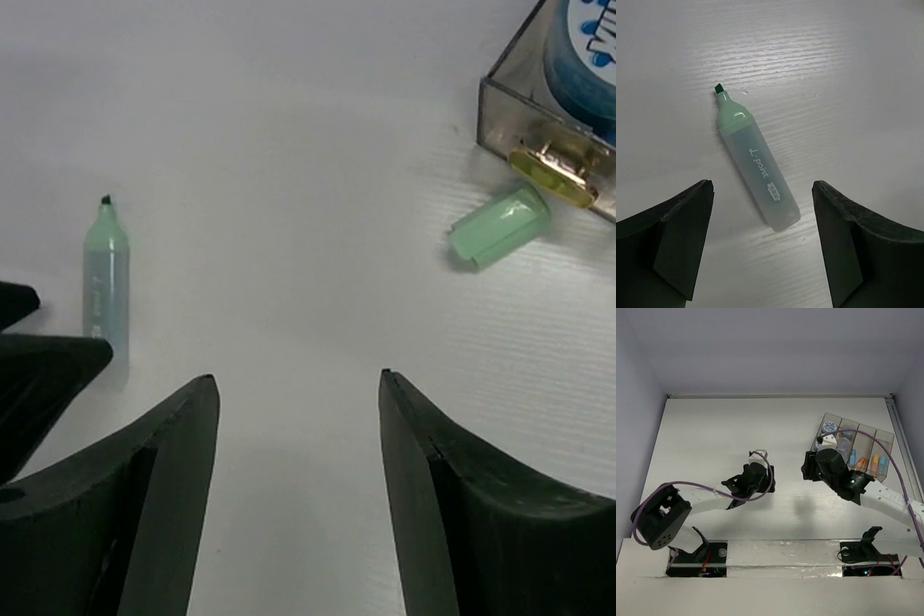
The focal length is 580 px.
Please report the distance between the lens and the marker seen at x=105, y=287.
30.5 cm
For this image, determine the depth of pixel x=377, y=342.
27.3 cm
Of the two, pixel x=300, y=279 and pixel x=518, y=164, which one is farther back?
pixel x=300, y=279
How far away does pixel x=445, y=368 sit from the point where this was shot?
26.5 cm
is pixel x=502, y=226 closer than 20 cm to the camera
no
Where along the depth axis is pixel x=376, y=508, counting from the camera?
26.7 cm
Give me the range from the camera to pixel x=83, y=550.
6.4 cm
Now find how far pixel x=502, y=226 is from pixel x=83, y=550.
22.6 cm
